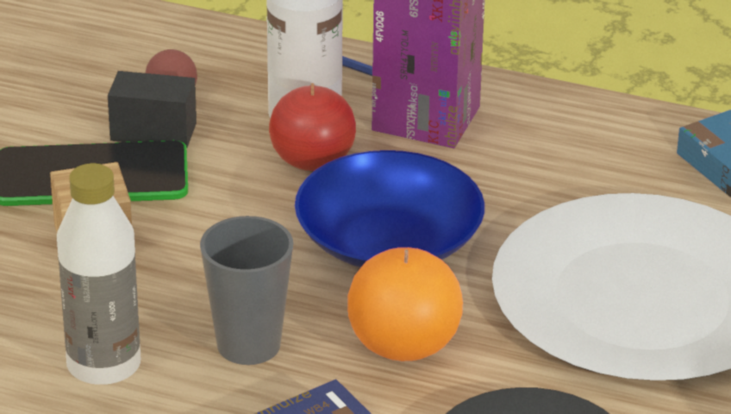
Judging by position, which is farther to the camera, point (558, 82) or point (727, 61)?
point (727, 61)

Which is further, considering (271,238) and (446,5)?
(446,5)

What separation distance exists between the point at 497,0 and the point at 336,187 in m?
1.58

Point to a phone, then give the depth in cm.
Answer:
(134, 160), 197.7 cm

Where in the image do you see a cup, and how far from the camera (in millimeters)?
[247,285], 1736 millimeters

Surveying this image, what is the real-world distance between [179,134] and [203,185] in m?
0.06

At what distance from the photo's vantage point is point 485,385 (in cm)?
177.3

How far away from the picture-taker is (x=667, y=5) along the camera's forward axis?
347.4 cm

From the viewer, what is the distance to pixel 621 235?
6.257ft

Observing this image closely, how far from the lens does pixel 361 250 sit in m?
1.89

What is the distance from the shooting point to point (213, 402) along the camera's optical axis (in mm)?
1756

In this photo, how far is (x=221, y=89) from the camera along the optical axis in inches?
81.69

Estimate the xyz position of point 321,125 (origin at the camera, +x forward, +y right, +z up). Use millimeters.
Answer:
(1942, -34, 63)

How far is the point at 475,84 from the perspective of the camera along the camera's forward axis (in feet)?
6.65

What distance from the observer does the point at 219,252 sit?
1.78m

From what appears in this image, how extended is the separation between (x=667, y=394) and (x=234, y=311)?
311 millimetres

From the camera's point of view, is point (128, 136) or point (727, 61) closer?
point (128, 136)

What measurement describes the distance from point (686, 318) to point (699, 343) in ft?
0.10

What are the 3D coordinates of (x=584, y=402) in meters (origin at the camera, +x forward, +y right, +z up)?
(1.728, 0.151, -0.135)
